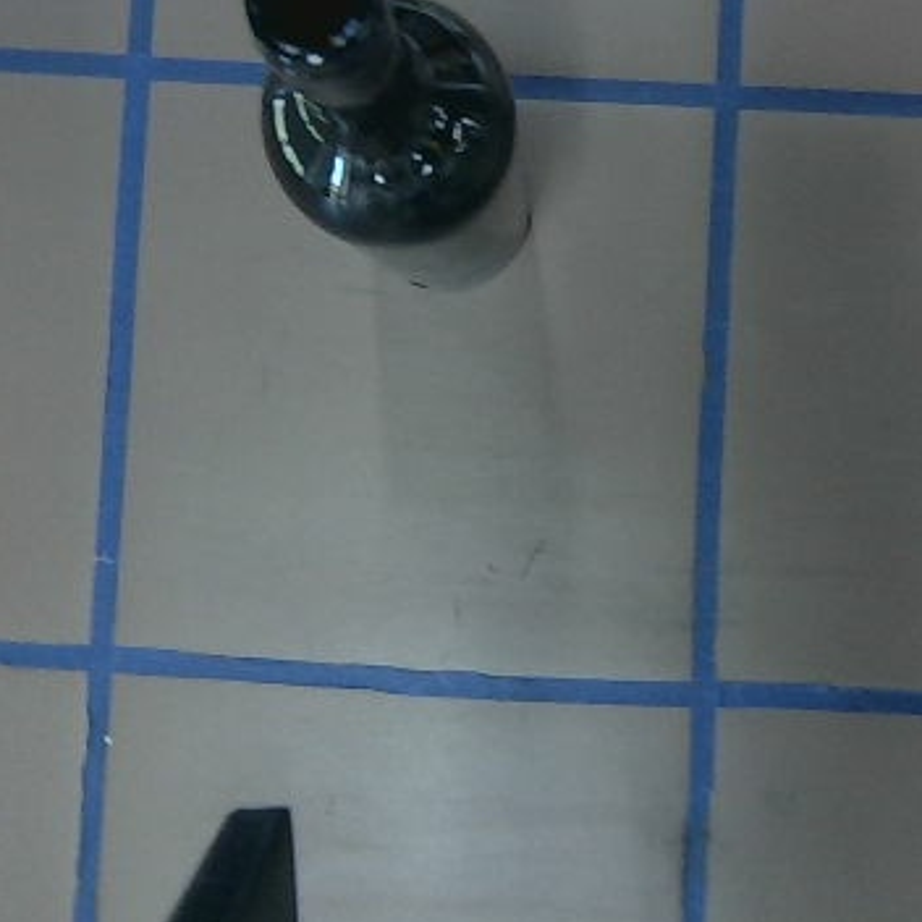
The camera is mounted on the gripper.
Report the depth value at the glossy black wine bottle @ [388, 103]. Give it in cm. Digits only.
29.6
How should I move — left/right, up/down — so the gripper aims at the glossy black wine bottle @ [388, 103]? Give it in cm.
5.5 left; 11.4 up
